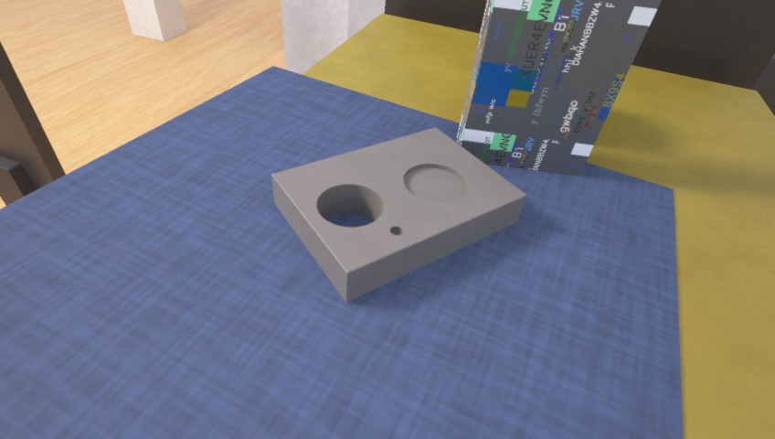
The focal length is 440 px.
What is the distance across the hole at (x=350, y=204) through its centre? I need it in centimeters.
approximately 4.6 centimetres
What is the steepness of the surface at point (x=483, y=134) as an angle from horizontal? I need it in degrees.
approximately 90 degrees
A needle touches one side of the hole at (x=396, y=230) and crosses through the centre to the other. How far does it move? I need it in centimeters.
approximately 0.8 centimetres
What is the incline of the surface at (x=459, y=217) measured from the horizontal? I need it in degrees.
approximately 0 degrees
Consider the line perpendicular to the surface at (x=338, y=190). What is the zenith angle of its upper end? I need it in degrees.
approximately 89 degrees
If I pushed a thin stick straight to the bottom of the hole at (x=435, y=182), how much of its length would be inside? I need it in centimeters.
approximately 0.4 centimetres
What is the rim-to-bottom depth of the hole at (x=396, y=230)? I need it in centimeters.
approximately 0.5 centimetres
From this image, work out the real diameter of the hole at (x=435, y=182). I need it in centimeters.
approximately 4.9 centimetres
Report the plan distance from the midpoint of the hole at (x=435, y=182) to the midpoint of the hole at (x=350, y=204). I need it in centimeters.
approximately 7.0 centimetres
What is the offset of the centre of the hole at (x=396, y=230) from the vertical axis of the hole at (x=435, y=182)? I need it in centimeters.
approximately 6.3 centimetres
